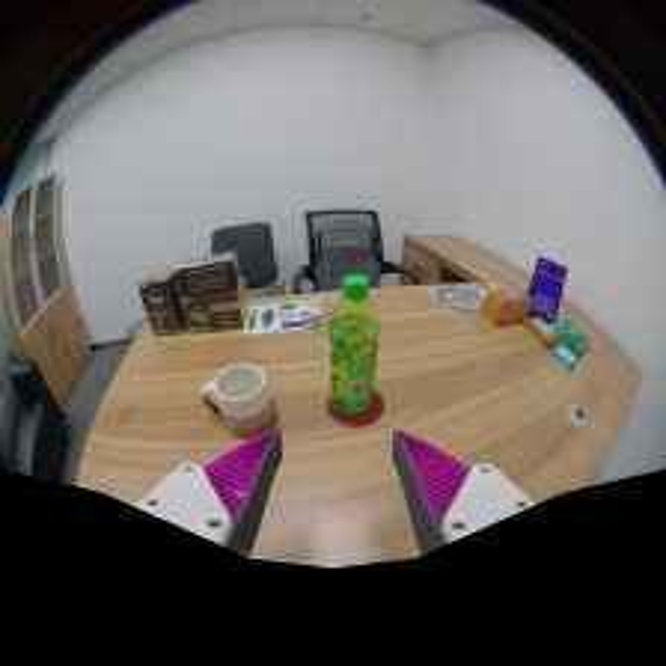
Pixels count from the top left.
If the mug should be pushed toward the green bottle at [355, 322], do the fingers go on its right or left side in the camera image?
left
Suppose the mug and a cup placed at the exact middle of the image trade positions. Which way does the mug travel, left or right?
right
